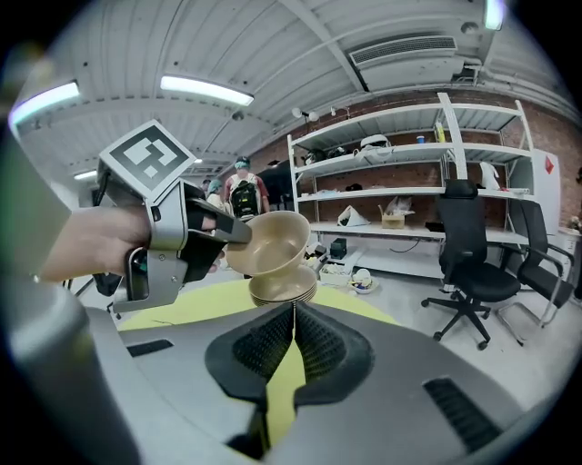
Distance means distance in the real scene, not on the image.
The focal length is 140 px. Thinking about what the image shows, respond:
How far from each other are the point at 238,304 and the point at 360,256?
1.794 metres

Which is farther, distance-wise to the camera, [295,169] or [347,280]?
[295,169]

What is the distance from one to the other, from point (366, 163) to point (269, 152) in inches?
94.03

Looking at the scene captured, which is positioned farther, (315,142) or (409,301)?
(315,142)

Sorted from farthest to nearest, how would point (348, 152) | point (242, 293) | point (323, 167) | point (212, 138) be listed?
point (212, 138), point (323, 167), point (348, 152), point (242, 293)

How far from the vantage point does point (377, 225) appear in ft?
5.244

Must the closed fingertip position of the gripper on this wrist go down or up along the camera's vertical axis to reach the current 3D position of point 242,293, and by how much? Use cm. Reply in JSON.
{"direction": "down", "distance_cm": 10.3}

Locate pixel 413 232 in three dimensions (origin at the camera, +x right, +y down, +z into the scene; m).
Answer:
(1.221, -0.008, 1.173)

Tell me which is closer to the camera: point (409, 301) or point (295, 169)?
point (409, 301)

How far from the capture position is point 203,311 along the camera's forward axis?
0.863 feet

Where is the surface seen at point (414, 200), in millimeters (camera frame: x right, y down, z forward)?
(1642, -450, 1532)

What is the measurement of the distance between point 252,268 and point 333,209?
2365 millimetres

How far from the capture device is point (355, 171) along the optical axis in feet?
6.553

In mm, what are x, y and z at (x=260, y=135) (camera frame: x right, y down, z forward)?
(-884, -2497, 3070)

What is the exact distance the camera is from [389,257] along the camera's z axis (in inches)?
64.63

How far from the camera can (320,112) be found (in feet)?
6.594

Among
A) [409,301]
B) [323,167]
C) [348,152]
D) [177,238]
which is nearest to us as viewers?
[177,238]

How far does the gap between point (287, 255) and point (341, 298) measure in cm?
17.3

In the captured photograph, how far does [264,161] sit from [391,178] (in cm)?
290.3

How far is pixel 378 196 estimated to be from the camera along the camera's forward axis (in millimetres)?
1858

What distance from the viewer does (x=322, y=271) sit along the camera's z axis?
1663 mm

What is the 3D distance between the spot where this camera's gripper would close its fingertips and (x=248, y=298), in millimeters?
249

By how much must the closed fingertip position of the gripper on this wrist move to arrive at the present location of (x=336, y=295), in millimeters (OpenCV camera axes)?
(98, 86, 178)

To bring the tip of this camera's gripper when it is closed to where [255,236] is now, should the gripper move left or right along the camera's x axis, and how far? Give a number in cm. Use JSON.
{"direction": "left", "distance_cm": 5.1}

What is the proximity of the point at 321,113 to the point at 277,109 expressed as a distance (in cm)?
91.5

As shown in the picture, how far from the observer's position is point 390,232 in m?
1.316

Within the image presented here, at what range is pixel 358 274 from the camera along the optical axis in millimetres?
1457
